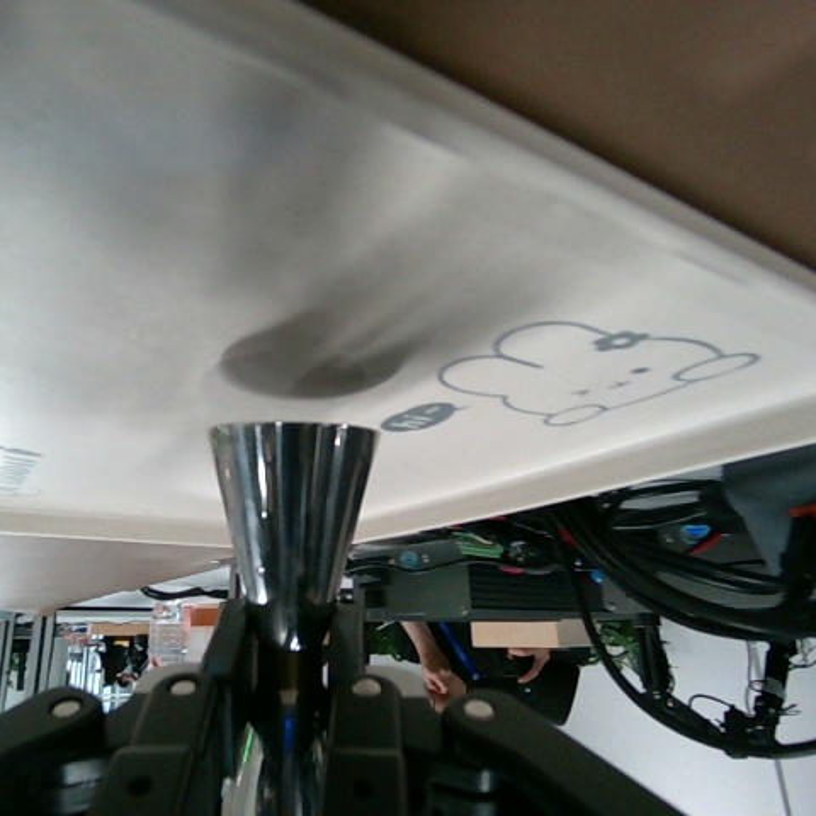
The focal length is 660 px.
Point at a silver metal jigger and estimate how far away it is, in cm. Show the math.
Location: (294, 476)
Endpoints: (294, 424), (294, 650)
Size in the image = 650 - 424 = 226 px
Physical size ≈ 4.9 cm
Depth = focal length · physical size / size in the image = 660 · 4.9 / 226 = 14.3 cm
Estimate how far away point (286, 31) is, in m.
0.06
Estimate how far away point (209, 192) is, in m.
0.09
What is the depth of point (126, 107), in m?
0.08
